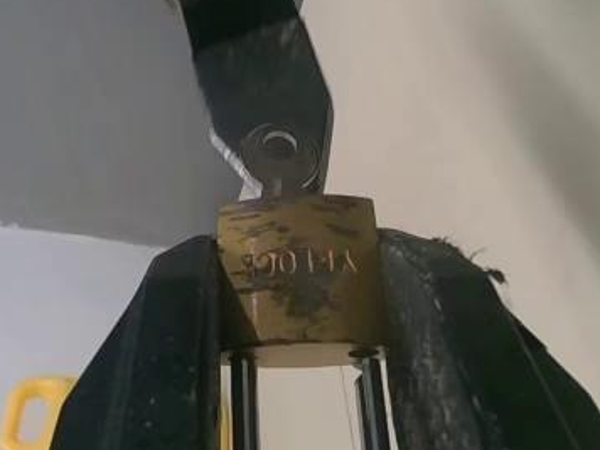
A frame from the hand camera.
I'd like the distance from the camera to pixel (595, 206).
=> About 20.7cm.
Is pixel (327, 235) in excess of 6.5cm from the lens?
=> Yes.
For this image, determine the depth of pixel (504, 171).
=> About 25.4cm.
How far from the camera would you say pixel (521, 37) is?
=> About 25.3cm.
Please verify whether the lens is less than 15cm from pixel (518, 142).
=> No.
